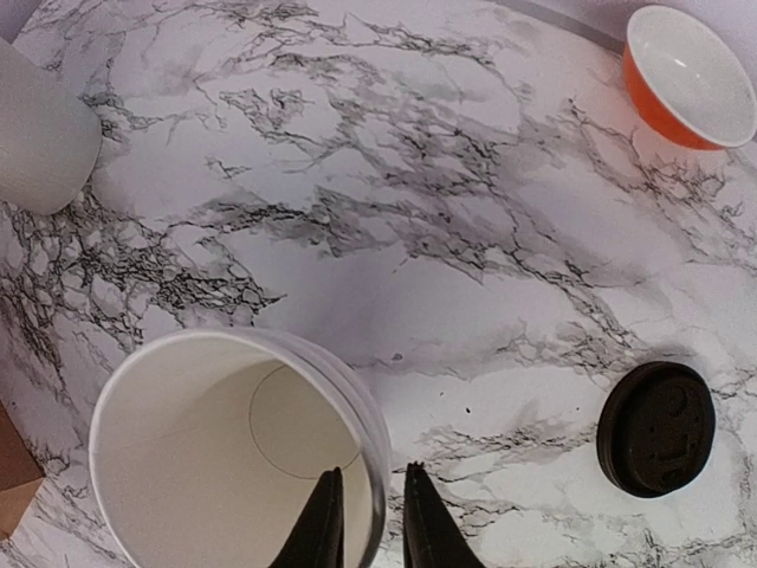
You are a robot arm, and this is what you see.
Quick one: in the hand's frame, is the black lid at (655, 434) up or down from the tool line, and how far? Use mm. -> Down 78mm.
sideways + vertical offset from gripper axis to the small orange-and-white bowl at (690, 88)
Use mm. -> Right 248mm / up 124mm.
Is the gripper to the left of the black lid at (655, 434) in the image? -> Yes.
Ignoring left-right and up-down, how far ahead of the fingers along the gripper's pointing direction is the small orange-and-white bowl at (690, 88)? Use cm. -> 20.2cm.
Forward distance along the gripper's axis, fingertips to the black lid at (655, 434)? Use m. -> 0.068m.
